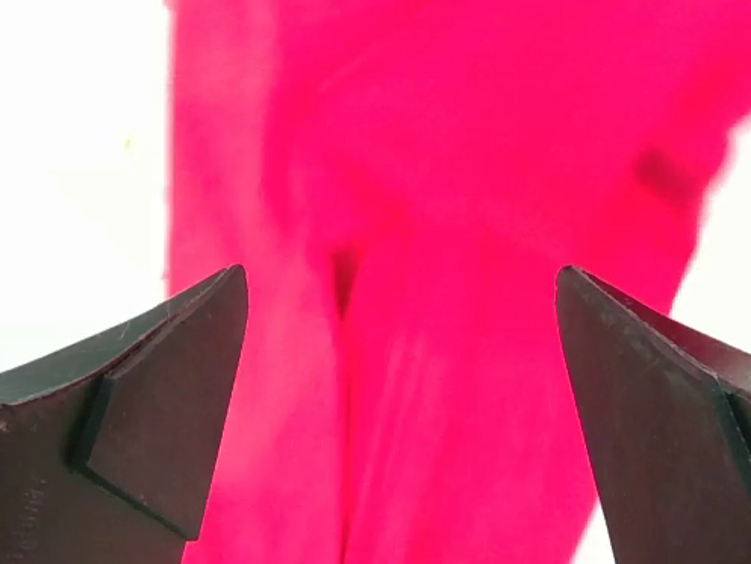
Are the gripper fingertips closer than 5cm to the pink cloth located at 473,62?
No

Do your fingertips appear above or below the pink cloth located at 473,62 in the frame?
Below

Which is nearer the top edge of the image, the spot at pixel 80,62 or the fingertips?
The spot at pixel 80,62

